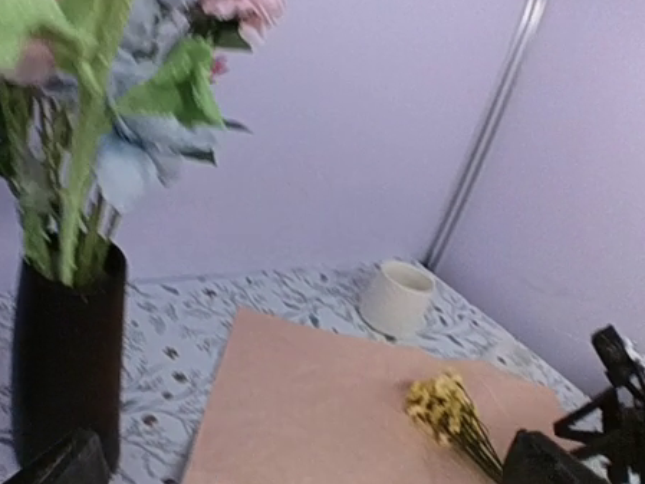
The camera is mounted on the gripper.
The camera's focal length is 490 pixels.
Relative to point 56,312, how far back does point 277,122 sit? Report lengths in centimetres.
~37.8 centimeters.
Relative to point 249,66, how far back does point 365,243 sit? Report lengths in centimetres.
~33.0 centimeters.
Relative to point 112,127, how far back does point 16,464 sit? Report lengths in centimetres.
~11.0 centimeters.
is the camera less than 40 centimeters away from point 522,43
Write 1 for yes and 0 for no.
0
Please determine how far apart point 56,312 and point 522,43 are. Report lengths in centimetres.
~91.3 centimeters.
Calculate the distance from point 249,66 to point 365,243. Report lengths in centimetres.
~42.9 centimeters.
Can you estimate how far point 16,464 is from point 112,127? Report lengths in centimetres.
~31.6 centimeters.
